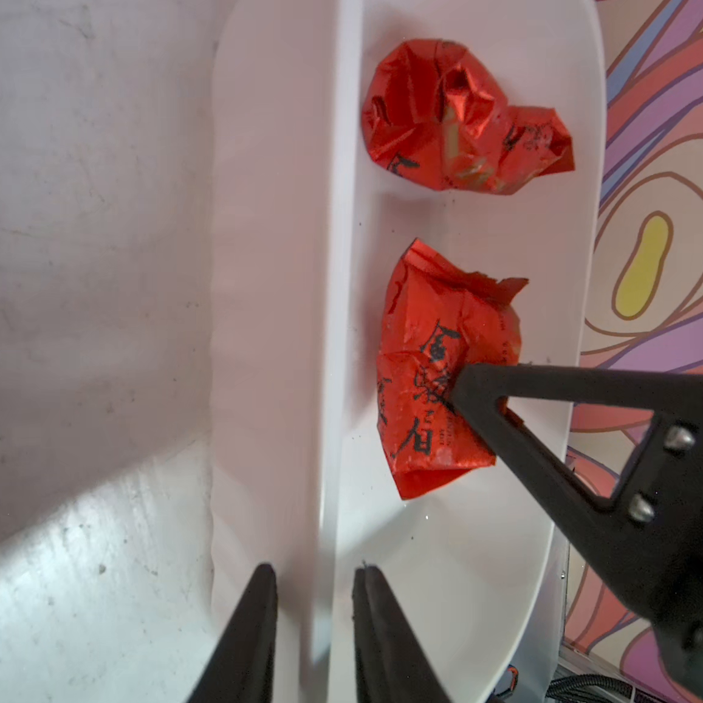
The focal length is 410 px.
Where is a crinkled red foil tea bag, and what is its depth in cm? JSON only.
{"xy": [444, 132], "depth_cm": 14.2}
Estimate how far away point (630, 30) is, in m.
0.351
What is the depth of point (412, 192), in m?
0.188
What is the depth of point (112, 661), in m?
0.121
